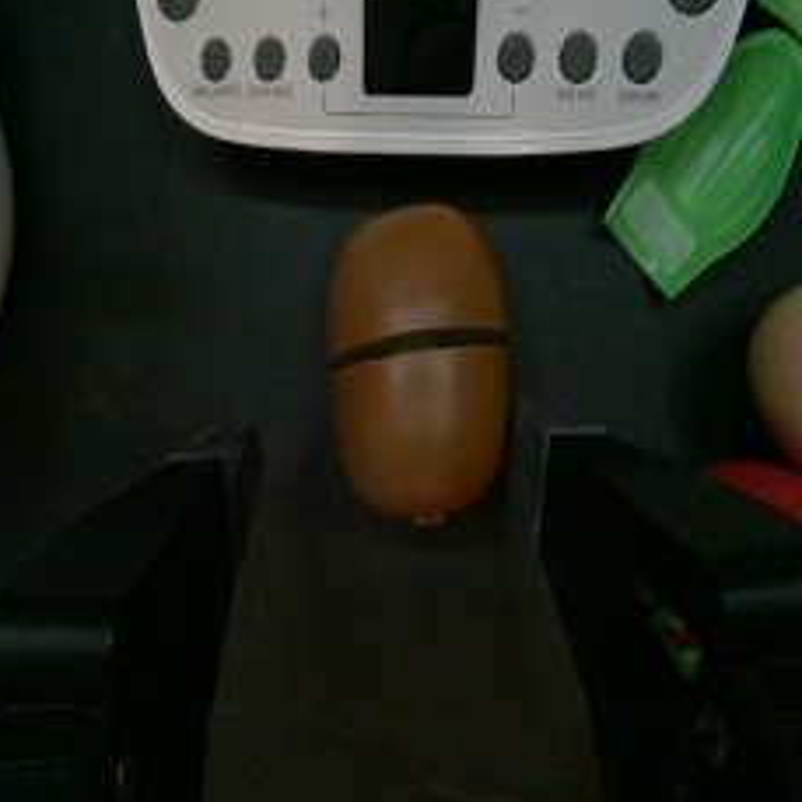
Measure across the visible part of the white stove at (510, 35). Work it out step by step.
Real size ≈ 14.9 cm
Edge pixels: (145, 35), (733, 35)
Size in pixels = 733 - 145 = 588 px
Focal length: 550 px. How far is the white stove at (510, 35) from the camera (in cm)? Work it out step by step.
Depth = focal length × real size / size in pixels = 550 × 14.9 / 588 = 13.9 cm
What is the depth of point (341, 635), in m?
0.17
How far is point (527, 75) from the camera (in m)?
0.14
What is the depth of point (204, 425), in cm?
17.7
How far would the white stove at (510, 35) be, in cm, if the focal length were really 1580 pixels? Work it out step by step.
Depth = focal length × real size / size in pixels = 1580 × 14.9 / 588 = 40.0 cm
